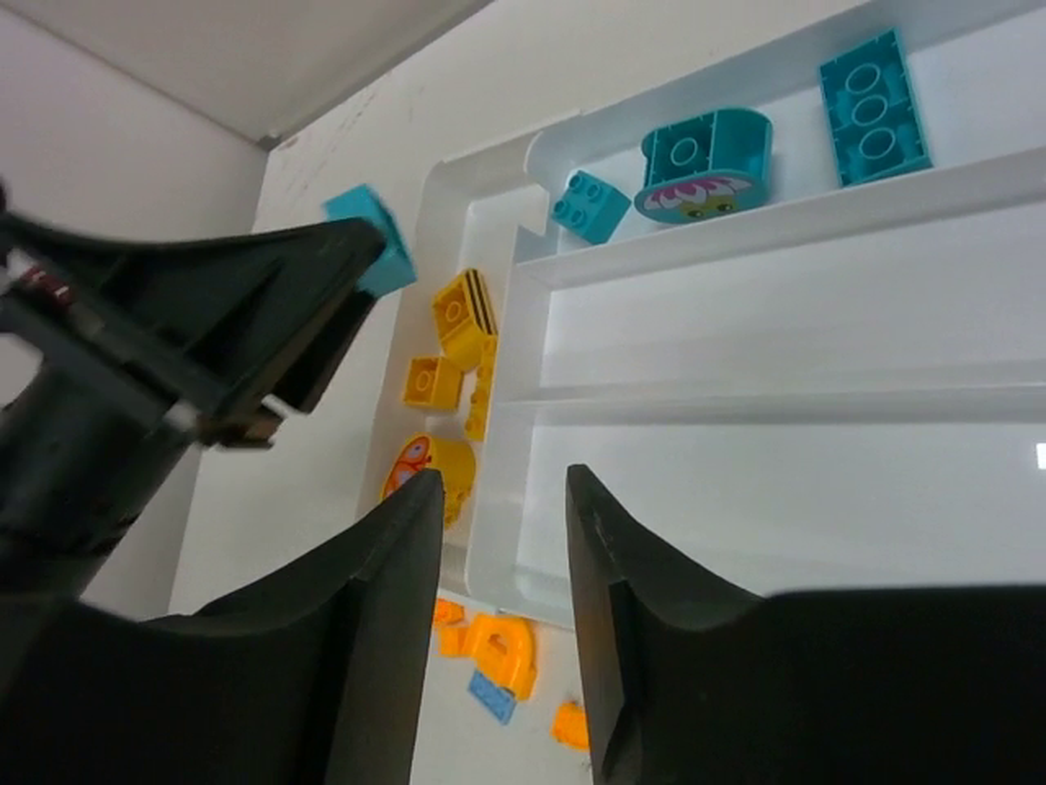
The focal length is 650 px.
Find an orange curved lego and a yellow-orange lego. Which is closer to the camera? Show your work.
Orange curved lego: pixel (499, 641), depth ≈ 35.0 cm
Yellow-orange lego: pixel (433, 376), depth ≈ 41.3 cm
Comparison: 35.0 < 41.3
Closer to the camera: orange curved lego
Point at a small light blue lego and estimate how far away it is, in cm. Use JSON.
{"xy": [867, 89], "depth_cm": 25.7}
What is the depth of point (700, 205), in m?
0.300
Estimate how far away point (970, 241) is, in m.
0.240
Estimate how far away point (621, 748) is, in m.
0.067
